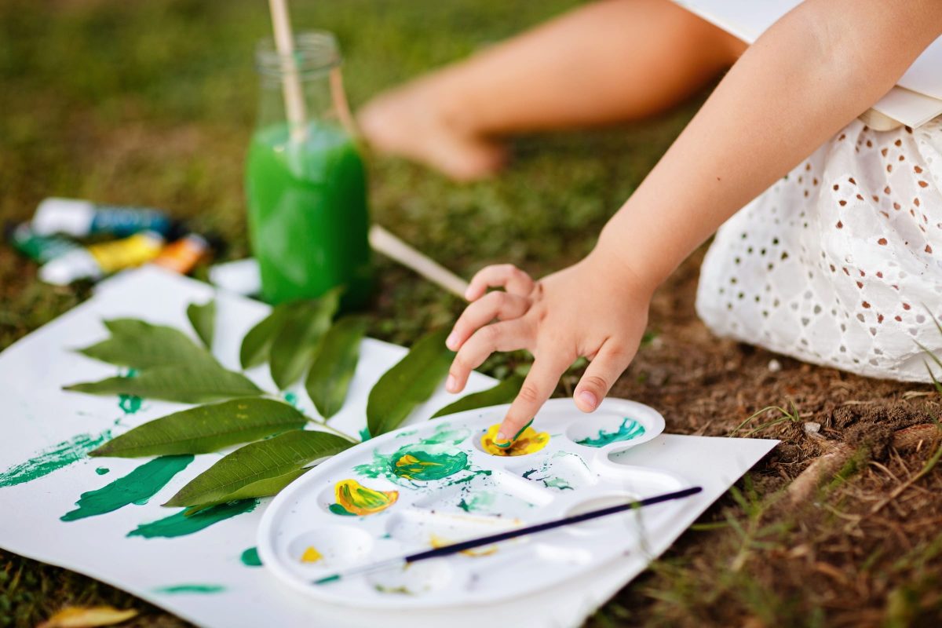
Prompt: In the real world, how long is the white plastic palette located at <469, 509>?
Response: The object referred to as the white plastic palette located at <469, 509> is roughly 20 centimetres long.

Prompt: In the real world, how long is the glass jar located at <306, 179>?
Response: The object referred to as the glass jar located at <306, 179> is roughly 15 centimetres long.

Prompt: In the real world, how long is the paint tube located at <97, 218>?
Response: The object referred to as the paint tube located at <97, 218> is roughly 10 centimetres long.

Prompt: In the real world, how long is the paintbrush located at <507, 534>?
Response: The object referred to as the paintbrush located at <507, 534> is roughly 18 centimetres long.

Prompt: For a 9.3 centimetres opening, is the glass jar located at <306, 179> narrow enough? (Y/N)
Response: Y

